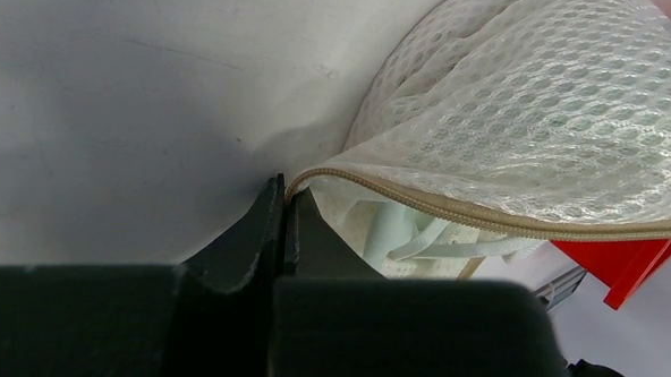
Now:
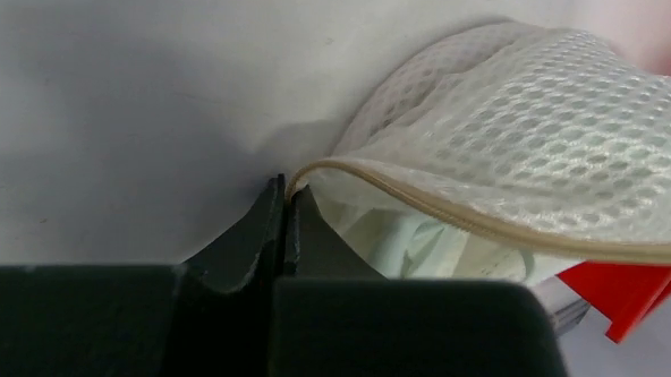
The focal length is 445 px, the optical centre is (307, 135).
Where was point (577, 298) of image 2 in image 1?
[574, 265]
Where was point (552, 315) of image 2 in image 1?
[548, 284]
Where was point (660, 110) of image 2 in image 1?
out of view
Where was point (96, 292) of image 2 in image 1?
on the gripper
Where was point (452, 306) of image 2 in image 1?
on the gripper
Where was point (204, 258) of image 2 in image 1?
on the gripper
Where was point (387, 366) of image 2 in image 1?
on the gripper
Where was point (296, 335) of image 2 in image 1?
on the gripper
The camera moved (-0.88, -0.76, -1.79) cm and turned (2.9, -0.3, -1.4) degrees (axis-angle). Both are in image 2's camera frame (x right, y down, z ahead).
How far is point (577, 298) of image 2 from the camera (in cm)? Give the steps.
In image 1: (574, 265)
Lens distortion: small
Corrected for the turn = (574, 265) rotated by (-2.9, 0.3, 1.4) degrees = (578, 297)
Disparity in x = 578 - 577 = 1 px, too small to triangulate
Estimated depth ≈ 63.7 cm
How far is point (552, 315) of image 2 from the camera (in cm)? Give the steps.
In image 1: (548, 284)
Lens distortion: small
Corrected for the turn = (548, 284) rotated by (-2.9, 0.3, 1.4) degrees = (552, 316)
Disparity in y = 316 - 315 = 1 px, too small to triangulate
Estimated depth ≈ 58.4 cm
